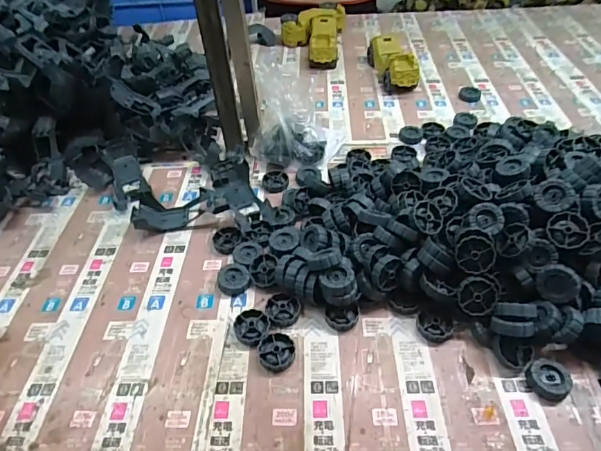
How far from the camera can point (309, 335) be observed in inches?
18.90

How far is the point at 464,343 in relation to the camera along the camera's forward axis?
0.47m

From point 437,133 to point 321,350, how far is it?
1.429 ft

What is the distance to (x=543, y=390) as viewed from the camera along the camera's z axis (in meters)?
0.42

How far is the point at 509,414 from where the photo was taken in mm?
417

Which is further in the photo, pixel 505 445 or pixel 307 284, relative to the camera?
pixel 307 284

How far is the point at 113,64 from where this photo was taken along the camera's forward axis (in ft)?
2.28

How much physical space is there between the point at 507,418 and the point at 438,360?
0.08m

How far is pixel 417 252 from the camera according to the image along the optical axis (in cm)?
49.1

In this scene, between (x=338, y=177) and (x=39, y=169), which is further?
(x=39, y=169)

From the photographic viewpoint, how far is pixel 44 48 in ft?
2.19

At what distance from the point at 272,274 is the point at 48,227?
14.11 inches

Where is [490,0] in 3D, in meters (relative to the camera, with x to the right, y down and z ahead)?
(0.777, -0.922, 1.785)

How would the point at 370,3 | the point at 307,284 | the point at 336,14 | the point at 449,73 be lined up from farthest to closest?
the point at 370,3, the point at 336,14, the point at 449,73, the point at 307,284

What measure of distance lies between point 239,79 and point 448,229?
1.141ft

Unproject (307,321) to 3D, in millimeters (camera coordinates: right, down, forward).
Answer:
(8, 108, 492)

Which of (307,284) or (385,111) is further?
(385,111)

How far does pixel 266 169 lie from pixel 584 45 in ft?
2.52

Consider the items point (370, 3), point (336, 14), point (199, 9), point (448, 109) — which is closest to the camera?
point (199, 9)

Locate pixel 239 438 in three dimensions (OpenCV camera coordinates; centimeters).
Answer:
(-5.6, 19.9, 40.7)

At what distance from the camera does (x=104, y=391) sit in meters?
0.45

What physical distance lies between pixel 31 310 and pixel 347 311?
382 mm

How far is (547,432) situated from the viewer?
1.323 feet
